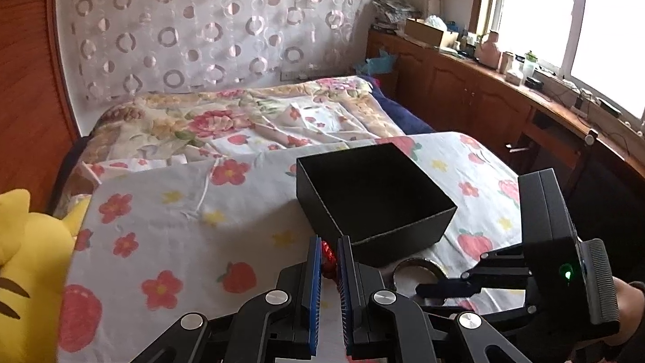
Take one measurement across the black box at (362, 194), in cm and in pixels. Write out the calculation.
Actual span: about 14.8 cm
Opposite edges: (322, 154), (418, 250)
Span in the image = sqrt((418 - 322)^2 + (250 - 154)^2) = 136 px
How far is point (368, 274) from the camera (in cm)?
9.1
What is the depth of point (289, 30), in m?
1.823
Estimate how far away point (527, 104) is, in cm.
106.3
